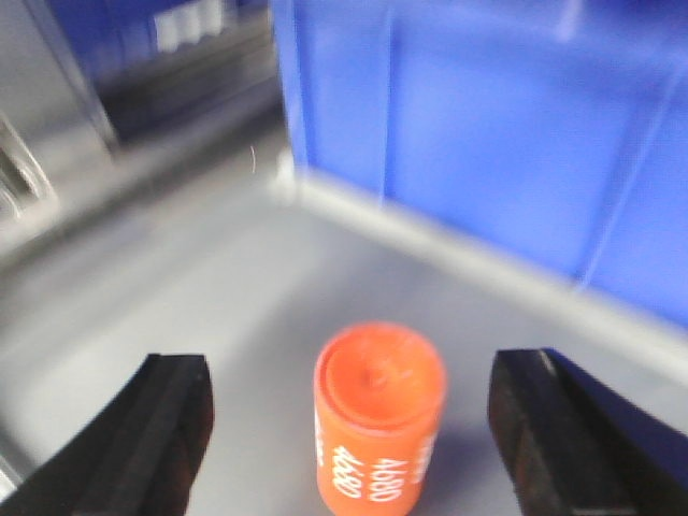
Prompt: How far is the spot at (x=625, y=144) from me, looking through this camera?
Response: 0.243 metres

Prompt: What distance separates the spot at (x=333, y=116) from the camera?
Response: 0.347 metres

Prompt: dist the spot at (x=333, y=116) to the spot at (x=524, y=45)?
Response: 0.138 metres

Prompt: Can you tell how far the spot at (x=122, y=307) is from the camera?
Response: 0.309 metres

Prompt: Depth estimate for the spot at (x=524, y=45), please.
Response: 0.241 metres

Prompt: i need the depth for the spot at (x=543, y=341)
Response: 0.287 metres

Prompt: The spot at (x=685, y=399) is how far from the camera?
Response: 0.260 metres

